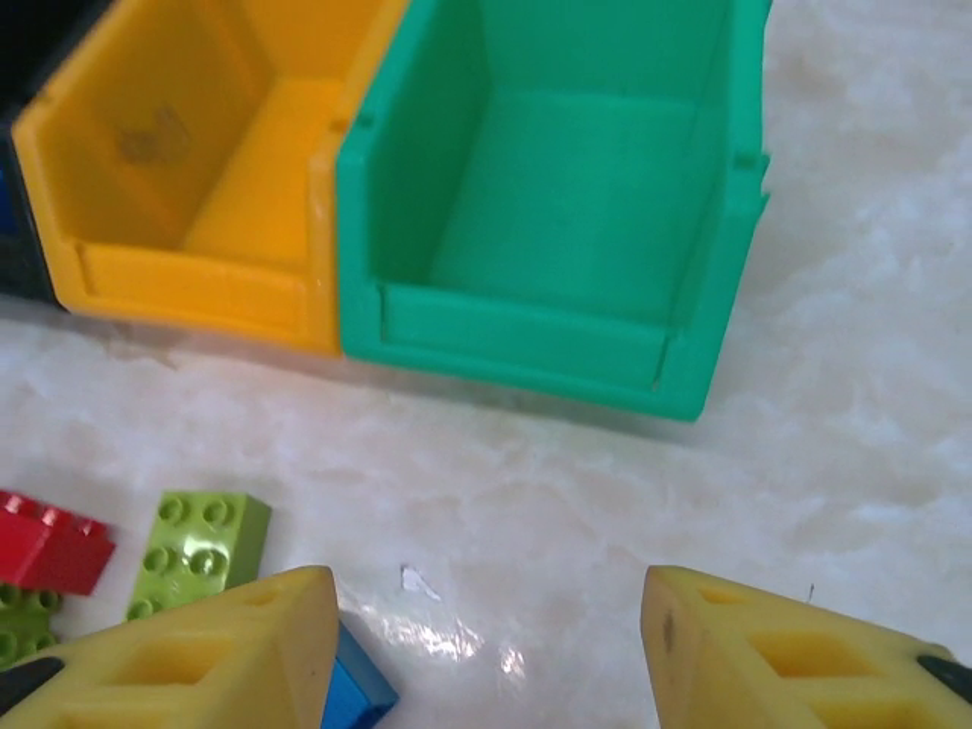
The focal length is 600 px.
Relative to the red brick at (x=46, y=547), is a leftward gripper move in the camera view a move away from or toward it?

Toward.

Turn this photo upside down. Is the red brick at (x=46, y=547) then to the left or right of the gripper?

Right.

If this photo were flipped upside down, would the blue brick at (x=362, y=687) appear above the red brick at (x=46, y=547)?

Yes.

